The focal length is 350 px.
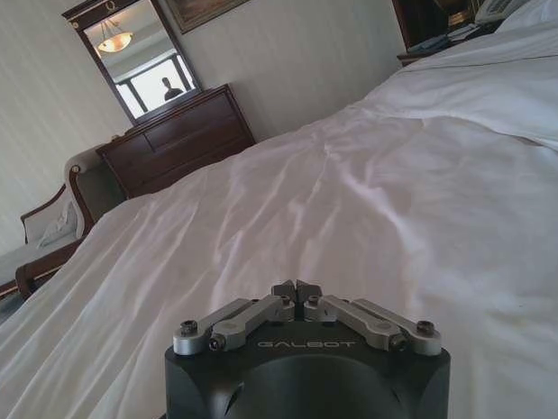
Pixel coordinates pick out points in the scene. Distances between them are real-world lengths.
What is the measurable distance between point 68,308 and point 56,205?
300.1cm

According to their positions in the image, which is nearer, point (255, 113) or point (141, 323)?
point (141, 323)

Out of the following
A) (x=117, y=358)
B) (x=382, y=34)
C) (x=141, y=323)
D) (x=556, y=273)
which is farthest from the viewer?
(x=382, y=34)

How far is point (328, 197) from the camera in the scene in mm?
655

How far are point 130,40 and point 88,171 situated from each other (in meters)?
1.15

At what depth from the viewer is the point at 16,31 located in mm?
2848

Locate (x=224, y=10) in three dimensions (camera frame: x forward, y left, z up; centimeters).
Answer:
(292.8, 45.8, 166.0)

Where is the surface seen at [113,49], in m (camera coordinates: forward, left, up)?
(2.922, 1.383, 1.339)

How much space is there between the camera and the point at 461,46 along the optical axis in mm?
1082

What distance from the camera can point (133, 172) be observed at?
2.84 m

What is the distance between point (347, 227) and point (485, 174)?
0.20 meters

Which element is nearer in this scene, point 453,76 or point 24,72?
point 453,76

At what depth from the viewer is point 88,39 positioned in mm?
2873

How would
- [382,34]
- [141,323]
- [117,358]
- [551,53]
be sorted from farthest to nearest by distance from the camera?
[382,34] → [551,53] → [141,323] → [117,358]

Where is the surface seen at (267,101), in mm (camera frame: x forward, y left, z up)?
(3229, 107, 987)

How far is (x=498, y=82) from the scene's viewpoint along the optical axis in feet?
2.02

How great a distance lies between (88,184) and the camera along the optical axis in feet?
8.94

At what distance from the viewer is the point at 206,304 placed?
1.629 ft

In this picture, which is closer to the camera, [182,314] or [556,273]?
[556,273]

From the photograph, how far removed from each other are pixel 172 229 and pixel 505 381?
73.9cm

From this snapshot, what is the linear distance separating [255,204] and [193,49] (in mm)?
2708

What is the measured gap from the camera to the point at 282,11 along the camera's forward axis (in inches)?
117.32

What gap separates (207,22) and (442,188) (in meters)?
3.03
